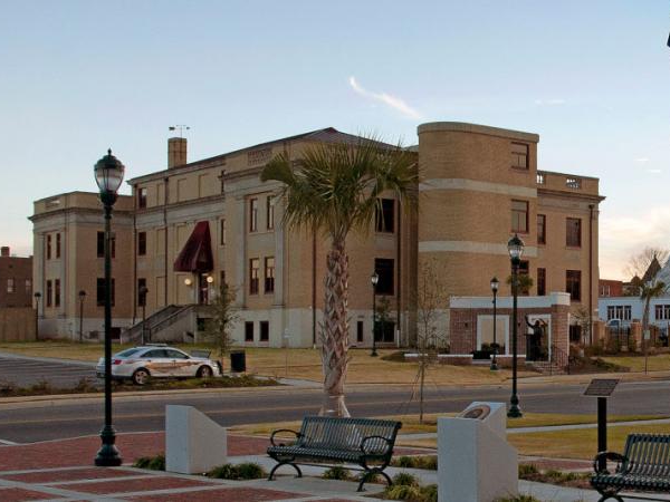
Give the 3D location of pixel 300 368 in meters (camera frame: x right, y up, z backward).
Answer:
(-1.35, -4.86, -52.01)

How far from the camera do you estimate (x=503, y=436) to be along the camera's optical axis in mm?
13635

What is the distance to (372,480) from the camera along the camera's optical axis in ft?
49.1

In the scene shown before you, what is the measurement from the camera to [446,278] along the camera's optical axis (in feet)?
206

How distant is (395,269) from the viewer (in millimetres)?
67601

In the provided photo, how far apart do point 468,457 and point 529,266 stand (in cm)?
5586

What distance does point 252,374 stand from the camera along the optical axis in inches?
1870

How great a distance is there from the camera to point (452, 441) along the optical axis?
1273cm

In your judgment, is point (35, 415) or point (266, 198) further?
point (266, 198)

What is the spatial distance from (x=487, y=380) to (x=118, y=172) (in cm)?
2955

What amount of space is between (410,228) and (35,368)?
22.6 m

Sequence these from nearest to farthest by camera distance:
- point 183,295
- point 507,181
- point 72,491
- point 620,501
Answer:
point 620,501 → point 72,491 → point 507,181 → point 183,295

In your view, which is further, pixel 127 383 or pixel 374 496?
pixel 127 383

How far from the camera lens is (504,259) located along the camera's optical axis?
65.3 m

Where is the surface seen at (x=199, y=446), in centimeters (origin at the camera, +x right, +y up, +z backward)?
(-173, -255, -1658)

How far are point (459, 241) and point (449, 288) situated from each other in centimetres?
247

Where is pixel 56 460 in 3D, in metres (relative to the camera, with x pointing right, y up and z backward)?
(-4.04, -3.08, -19.08)

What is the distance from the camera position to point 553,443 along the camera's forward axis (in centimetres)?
2050

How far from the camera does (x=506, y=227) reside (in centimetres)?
6507

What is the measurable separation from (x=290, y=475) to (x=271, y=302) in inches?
2024

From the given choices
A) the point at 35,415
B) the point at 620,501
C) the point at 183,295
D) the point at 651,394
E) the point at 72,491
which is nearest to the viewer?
the point at 620,501

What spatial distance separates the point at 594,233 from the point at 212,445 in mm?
58363

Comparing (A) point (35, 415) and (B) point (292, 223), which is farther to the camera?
(A) point (35, 415)
